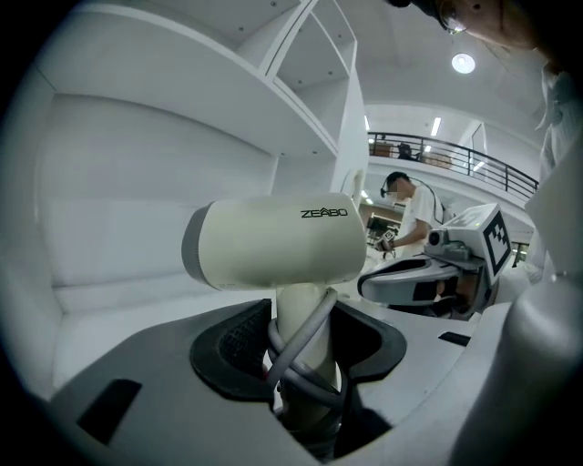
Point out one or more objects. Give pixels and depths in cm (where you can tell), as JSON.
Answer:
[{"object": "person", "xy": [407, 210]}, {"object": "handle", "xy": [291, 309], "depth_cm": 7.4}, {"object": "barrel", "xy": [273, 241], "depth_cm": 7.6}]

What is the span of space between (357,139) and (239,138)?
1.270 metres

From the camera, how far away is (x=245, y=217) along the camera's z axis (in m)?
0.079

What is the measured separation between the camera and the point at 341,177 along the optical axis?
1.027 metres

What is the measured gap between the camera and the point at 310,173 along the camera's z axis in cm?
41.8

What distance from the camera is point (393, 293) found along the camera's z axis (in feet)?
0.350

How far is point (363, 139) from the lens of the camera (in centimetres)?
127.8

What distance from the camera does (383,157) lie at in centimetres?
273.9

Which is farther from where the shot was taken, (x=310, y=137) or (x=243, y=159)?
(x=243, y=159)

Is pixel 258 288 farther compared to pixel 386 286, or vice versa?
pixel 386 286

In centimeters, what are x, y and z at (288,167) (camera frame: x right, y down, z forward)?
(-2.0, -23.1, 46.8)

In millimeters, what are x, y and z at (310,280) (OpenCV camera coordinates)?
(10, 31, 83)

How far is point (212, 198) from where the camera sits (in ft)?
1.186

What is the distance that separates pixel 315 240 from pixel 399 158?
388.3cm

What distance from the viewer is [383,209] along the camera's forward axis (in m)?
4.626

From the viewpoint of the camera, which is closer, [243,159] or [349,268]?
[349,268]

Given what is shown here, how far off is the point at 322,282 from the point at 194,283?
0.447 metres

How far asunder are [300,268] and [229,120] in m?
0.363
